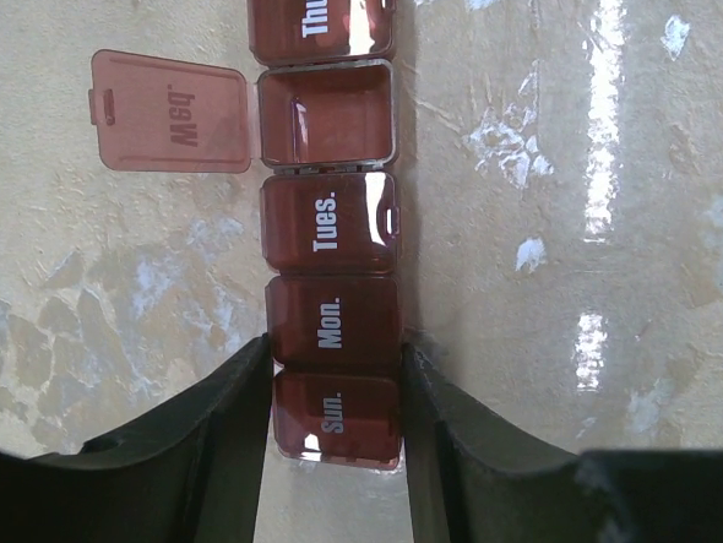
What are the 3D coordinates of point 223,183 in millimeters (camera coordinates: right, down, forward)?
(-47, -30, 162)

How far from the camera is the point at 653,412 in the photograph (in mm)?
144

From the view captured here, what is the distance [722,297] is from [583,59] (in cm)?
7.9

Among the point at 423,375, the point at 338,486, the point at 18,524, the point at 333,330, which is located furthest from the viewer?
the point at 338,486

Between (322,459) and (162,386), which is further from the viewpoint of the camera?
(162,386)

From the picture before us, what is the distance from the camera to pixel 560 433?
0.15 m

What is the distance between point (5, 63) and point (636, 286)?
0.23 m

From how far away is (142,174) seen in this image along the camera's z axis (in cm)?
16.8

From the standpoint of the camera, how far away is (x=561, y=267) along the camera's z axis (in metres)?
0.14

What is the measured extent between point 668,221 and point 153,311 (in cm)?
17.2

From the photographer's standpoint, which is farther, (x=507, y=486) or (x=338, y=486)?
(x=338, y=486)

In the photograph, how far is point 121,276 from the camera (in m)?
0.18

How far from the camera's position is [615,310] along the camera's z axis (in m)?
0.14

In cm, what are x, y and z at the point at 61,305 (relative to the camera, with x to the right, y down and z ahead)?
(-11.6, 1.3, 18.4)

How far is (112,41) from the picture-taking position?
163 mm

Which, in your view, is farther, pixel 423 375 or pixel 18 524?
pixel 423 375

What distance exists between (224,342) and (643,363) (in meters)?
0.14

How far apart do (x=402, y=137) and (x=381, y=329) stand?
0.06 m

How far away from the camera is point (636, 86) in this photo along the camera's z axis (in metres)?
0.13

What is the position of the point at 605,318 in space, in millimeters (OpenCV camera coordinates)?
(74, 14, 143)

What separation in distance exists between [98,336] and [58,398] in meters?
0.04

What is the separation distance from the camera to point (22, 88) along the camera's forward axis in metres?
0.17

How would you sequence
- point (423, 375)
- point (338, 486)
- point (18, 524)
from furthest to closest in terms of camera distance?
1. point (338, 486)
2. point (423, 375)
3. point (18, 524)
